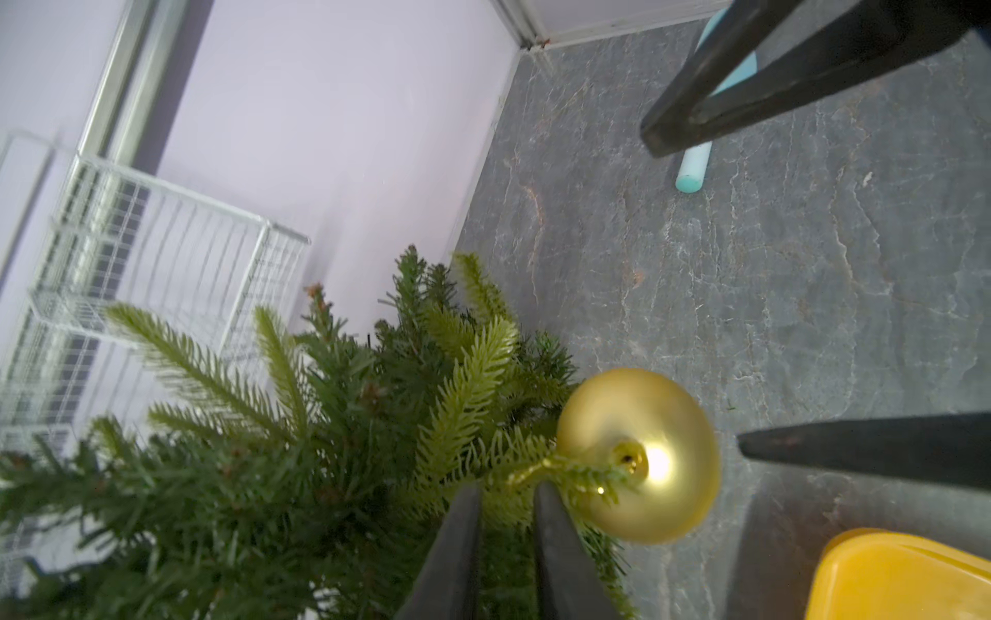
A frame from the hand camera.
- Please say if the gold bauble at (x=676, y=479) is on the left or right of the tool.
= right
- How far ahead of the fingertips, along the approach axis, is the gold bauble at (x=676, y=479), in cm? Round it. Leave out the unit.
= 1
